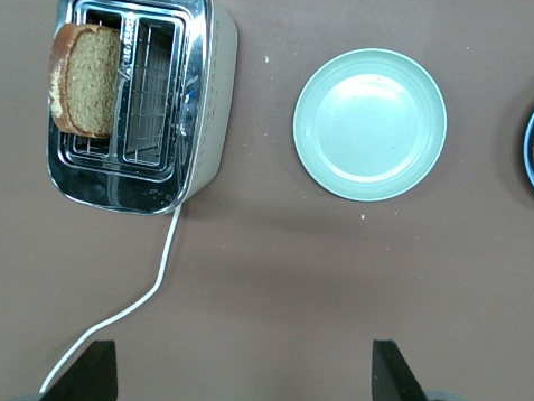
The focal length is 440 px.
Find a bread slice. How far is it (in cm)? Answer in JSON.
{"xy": [84, 50], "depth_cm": 38.9}
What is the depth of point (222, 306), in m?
0.647
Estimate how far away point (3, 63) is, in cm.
60.6
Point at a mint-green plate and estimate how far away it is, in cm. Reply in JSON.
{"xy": [371, 112], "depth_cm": 57.8}
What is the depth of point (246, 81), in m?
0.589
